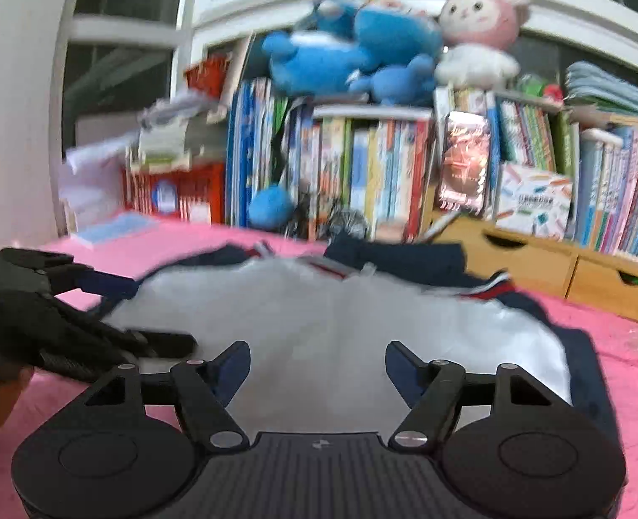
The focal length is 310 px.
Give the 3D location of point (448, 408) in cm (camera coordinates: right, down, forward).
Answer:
(3.2, 3.6, 6.6)

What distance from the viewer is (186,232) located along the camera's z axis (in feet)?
1.75

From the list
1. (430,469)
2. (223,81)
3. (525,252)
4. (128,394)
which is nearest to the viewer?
(430,469)

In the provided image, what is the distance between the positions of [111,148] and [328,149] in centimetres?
40.6

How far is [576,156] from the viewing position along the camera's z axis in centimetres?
33.5

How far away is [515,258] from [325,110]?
0.36 metres

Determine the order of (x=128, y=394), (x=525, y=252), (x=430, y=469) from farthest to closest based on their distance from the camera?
(x=525, y=252) > (x=128, y=394) > (x=430, y=469)

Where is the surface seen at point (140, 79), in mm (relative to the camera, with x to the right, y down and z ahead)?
(-491, -503, 664)

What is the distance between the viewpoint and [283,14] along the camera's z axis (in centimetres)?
45.1

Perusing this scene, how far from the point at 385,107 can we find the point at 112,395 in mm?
477

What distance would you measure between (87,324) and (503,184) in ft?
1.61

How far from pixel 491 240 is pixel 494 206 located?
0.05 meters

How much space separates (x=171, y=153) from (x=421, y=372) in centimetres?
54.6

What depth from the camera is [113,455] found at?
4.2cm

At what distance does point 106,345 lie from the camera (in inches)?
6.80

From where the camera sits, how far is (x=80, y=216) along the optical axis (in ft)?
1.95

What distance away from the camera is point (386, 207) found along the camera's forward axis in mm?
444

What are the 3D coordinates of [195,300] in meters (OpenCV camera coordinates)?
(-0.115, 0.038, 0.279)

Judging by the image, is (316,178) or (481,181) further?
(316,178)

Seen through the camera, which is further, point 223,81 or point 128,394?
point 223,81

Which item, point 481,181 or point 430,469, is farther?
point 481,181

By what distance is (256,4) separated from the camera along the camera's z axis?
1.532ft

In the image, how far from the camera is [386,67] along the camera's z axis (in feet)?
1.39
